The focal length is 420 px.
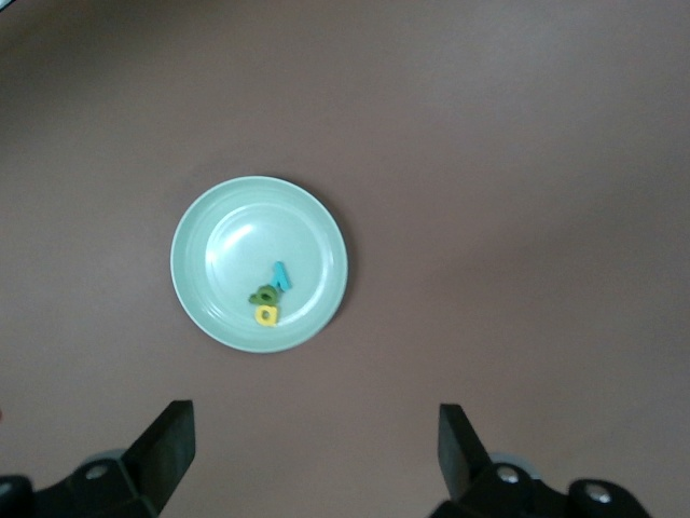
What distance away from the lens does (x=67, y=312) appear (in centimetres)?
50.7

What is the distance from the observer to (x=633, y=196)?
46.1 cm

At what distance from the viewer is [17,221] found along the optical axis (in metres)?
0.492

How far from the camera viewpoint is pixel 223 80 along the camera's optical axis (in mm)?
459

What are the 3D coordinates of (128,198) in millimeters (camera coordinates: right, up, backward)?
(-255, 73, -483)

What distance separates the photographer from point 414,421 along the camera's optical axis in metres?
0.510

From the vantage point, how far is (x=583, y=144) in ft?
1.494

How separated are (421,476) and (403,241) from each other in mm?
298

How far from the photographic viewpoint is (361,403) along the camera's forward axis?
1.672 ft

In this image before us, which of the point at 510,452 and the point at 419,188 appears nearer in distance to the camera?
the point at 419,188

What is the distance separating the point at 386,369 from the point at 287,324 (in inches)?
5.15

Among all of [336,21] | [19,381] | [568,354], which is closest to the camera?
[336,21]

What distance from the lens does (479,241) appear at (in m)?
0.475

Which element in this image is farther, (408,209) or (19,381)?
(19,381)

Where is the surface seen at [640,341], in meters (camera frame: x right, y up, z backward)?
(0.344, -0.095, -0.484)

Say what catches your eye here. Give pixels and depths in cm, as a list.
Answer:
- green plate (217, 239): 47.9 cm

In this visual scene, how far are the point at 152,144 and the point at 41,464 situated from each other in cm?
44.2
